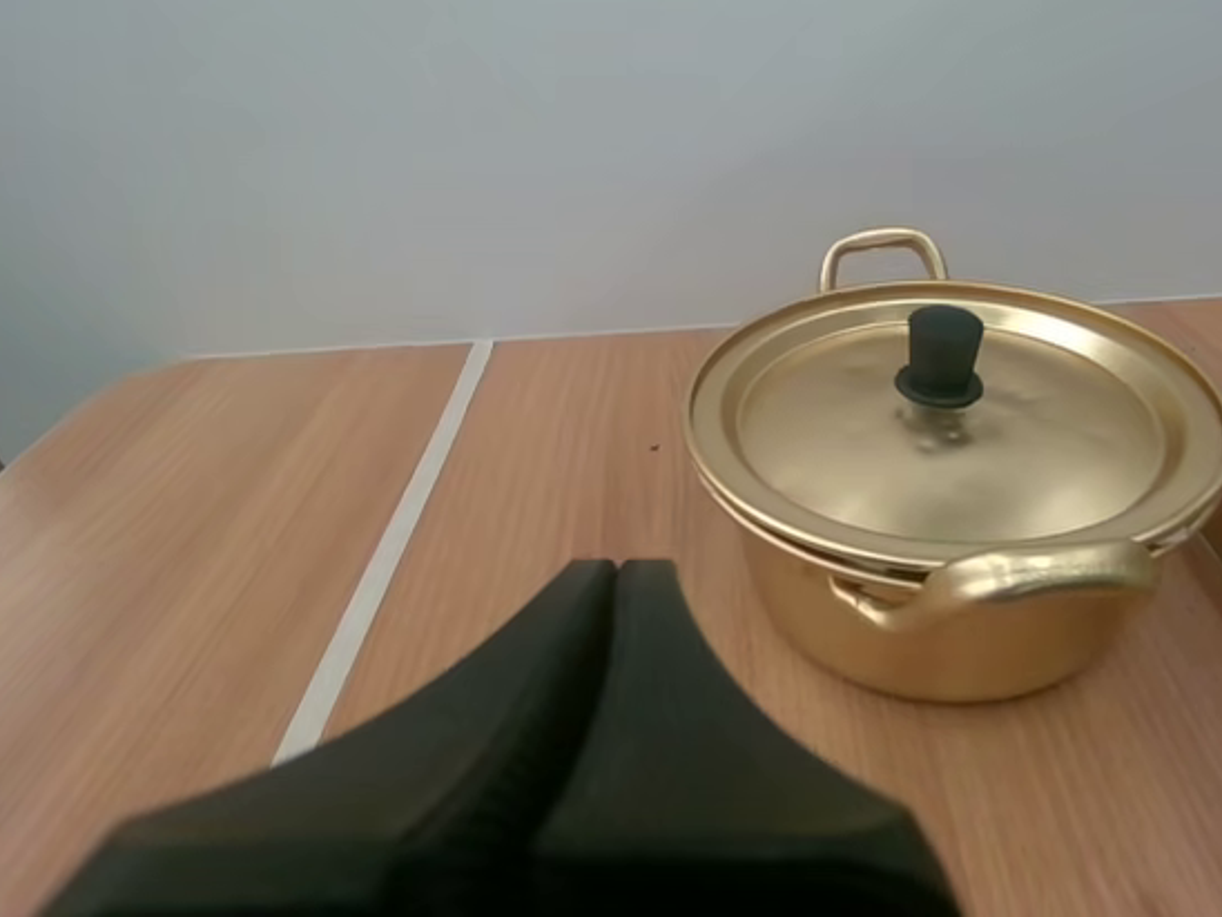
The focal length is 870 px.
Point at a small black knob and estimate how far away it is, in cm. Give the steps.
Location: (944, 355)
Endpoints: (937, 407), (944, 305)
Apparent size = sqrt((944 - 937)^2 + (407 - 305)^2) = 102 px
Physical size ≈ 3.2 cm
Distance from the camera = focal length * physical size / apparent size = 870 * 3.2 / 102 = 27.3 cm
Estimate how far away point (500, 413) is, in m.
0.433
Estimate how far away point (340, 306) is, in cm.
49.6
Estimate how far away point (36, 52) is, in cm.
42.3
